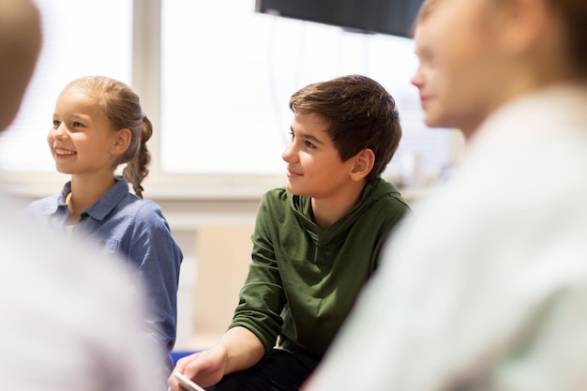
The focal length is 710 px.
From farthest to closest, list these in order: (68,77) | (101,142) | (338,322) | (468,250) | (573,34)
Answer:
(68,77)
(101,142)
(338,322)
(573,34)
(468,250)

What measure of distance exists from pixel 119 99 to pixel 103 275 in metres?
1.51

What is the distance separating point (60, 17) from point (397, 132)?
1276 millimetres

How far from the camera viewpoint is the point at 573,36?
22.8 inches

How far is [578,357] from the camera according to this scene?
46cm

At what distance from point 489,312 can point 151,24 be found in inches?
110

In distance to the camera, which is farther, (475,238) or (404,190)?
(404,190)

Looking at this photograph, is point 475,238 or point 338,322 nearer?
point 475,238

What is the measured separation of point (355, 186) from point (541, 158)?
1178 millimetres

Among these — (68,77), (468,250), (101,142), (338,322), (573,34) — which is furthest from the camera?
(68,77)

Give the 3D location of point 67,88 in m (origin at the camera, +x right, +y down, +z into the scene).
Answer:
(-0.61, -0.29, 1.91)

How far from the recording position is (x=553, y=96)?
566mm

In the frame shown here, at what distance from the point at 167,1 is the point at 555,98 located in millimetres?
2728

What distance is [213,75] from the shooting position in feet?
10.4

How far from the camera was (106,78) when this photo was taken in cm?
193

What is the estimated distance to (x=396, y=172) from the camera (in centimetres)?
337

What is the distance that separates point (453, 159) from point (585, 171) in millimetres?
3103

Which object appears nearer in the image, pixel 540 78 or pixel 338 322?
pixel 540 78

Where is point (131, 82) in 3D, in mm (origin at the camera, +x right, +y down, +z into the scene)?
(-689, -483, 3035)

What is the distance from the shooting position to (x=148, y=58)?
10.0 ft

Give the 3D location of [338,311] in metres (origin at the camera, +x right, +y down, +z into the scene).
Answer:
(0.10, 0.25, 1.55)

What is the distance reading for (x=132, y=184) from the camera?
2014 millimetres

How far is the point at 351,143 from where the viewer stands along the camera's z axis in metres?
1.67
